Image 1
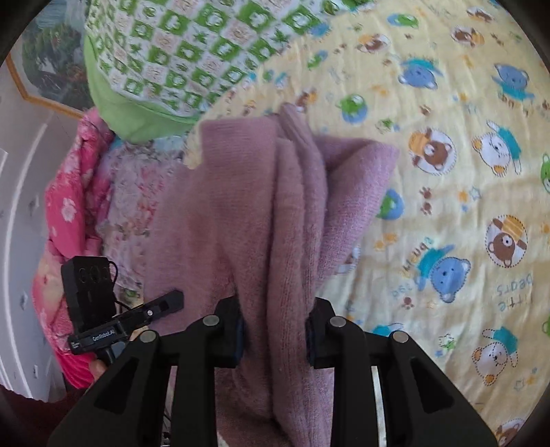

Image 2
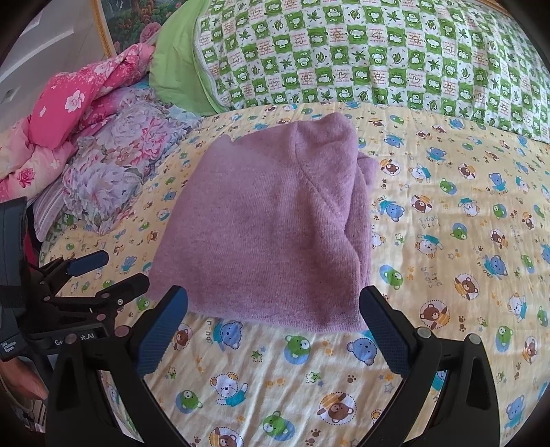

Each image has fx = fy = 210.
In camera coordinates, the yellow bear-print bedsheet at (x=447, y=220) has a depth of 8 in.
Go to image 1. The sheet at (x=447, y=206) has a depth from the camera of 4 in.
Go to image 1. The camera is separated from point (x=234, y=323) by 3 in.
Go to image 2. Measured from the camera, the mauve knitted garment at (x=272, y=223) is 8 in away.
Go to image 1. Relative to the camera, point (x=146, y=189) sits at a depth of 20 in.
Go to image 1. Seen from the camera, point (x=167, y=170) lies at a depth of 20 in.
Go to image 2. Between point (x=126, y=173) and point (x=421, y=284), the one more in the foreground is point (x=421, y=284).
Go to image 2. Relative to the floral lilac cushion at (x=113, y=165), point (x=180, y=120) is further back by 6 in.
